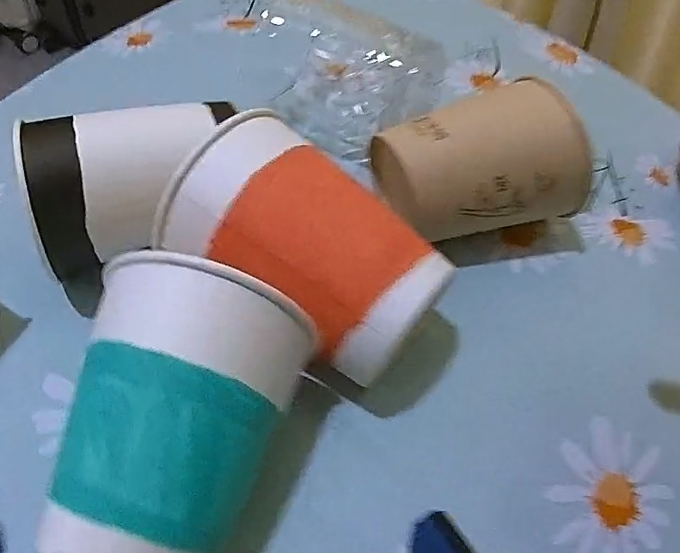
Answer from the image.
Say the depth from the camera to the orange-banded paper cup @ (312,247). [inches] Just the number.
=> 6.7
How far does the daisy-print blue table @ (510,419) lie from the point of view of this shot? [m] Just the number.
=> 0.202
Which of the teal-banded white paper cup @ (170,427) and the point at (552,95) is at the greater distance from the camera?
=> point at (552,95)
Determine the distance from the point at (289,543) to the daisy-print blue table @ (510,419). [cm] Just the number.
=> 9.9
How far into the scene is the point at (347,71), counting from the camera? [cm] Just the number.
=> 23.9
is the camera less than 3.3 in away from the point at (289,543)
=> no
